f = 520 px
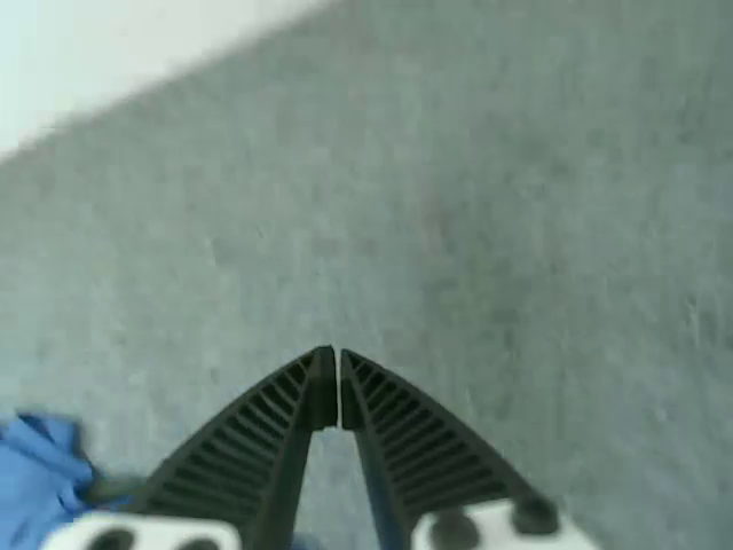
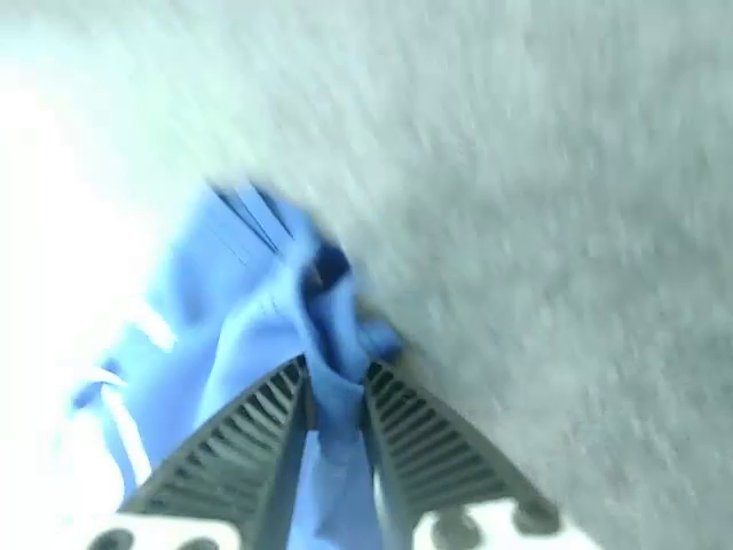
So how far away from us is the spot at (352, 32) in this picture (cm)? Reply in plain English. The spot at (352, 32) sits about 29.8 cm away.
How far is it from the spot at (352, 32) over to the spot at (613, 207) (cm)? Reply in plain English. My estimate is 17.3 cm.
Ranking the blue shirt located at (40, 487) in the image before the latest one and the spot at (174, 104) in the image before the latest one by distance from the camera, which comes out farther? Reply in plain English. The spot at (174, 104) in the image before the latest one is the more distant one.
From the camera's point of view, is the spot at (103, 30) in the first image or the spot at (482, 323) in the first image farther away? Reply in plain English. I'd go with the spot at (103, 30) in the first image.
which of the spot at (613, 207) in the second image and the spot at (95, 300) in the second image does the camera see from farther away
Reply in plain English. The spot at (95, 300) in the second image, by depth.
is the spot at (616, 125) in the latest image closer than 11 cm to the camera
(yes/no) No.
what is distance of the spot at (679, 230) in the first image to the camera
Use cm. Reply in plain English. About 33.1 cm from the camera.
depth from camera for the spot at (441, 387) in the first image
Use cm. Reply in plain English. Around 31.8 cm.
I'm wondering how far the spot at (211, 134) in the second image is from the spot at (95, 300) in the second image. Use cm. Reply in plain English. Roughly 13.2 cm.
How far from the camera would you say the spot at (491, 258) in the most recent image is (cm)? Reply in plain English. Its depth is about 26.5 cm.
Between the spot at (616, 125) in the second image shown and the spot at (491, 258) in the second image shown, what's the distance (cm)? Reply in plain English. I'd say 8.7 cm.
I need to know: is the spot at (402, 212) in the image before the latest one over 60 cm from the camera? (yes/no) No.
